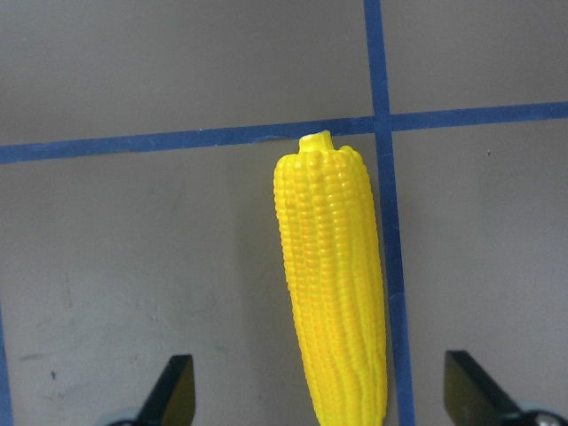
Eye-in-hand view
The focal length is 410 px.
Q1. Let me know the depth of the surface at (467, 139).
A. 12.9 cm
B. 45.7 cm
C. 24.3 cm
A1. C.

Q2. Can you measure the surface at (498, 181) to the surface at (406, 288)?
A. 22.4 cm
B. 5.2 cm
C. 13.7 cm
D. 8.4 cm
A2. D.

Q3. Depth of the surface at (498, 181) from the viewer?
A. 50.4 cm
B. 213.8 cm
C. 103.8 cm
D. 24.5 cm
A3. D.

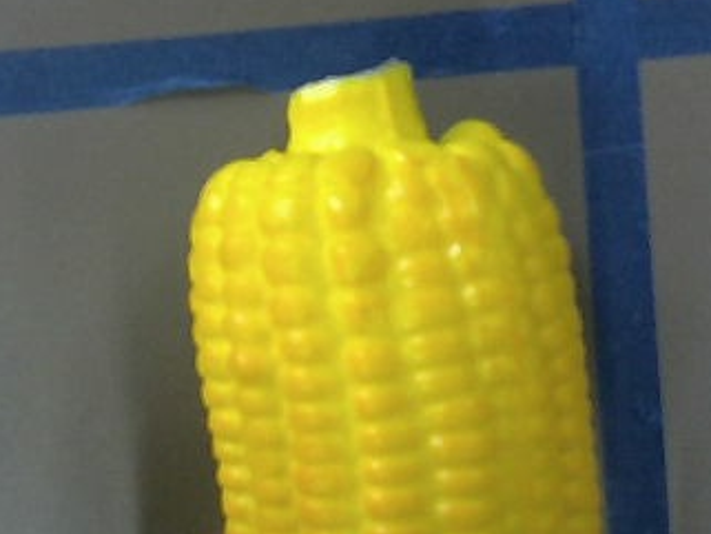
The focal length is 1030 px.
Q4. Let me know the depth of the surface at (134, 426).
A. 8.8 cm
B. 16.0 cm
A4. B.

Q5. Can you measure the surface at (134, 426) to the surface at (134, 191)?
A. 3.7 cm
B. 1.3 cm
C. 0.8 cm
D. 2.2 cm
A5. A.

Q6. Depth of the surface at (658, 47) from the viewer?
A. 10.0 cm
B. 16.6 cm
A6. B.

